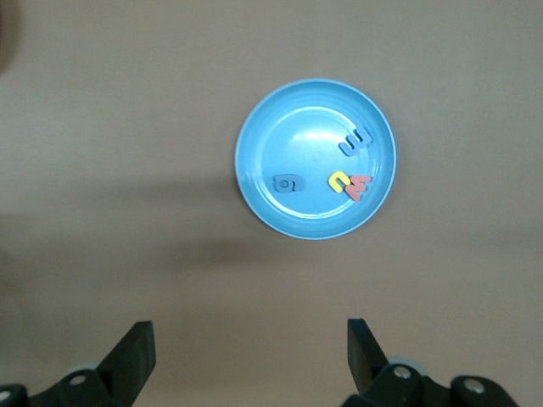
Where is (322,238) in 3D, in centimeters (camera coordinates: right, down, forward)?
(6.3, 4.3, 42.1)

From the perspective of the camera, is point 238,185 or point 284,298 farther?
point 284,298

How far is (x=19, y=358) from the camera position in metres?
0.50

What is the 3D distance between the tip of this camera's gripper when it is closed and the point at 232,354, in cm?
35.8

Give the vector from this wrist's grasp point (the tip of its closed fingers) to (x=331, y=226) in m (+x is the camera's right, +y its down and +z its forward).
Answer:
(0.086, -0.031, 0.262)

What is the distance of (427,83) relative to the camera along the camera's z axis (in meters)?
0.41

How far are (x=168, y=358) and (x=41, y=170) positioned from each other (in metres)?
0.33

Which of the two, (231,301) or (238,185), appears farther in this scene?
(231,301)

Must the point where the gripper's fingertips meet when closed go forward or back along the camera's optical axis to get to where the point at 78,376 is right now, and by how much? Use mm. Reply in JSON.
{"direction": "back", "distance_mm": 60}

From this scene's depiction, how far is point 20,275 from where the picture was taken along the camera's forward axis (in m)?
0.48

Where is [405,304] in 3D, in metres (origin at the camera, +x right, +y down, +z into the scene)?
(0.185, 0.139, 0.455)

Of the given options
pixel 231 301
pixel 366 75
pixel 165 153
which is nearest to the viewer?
pixel 366 75

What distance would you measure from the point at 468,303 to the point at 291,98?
1.207 ft

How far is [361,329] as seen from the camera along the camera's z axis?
0.13 meters

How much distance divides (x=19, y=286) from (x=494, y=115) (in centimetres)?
69.8

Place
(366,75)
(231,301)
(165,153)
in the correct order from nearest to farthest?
(366,75) → (165,153) → (231,301)

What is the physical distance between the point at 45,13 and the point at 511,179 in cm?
63.4

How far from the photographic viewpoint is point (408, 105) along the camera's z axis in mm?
412

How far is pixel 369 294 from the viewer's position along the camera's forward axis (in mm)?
455

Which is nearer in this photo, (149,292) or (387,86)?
(387,86)

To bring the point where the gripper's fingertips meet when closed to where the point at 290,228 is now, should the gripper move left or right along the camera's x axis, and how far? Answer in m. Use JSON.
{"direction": "right", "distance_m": 0.033}

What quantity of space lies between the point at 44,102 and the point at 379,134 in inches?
17.39

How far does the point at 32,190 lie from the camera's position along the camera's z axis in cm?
45.6

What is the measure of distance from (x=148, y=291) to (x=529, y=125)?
21.81 inches

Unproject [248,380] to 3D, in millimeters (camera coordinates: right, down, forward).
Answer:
(-38, 262, 487)

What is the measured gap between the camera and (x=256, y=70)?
1.360 ft

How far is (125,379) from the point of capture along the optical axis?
11.9 centimetres
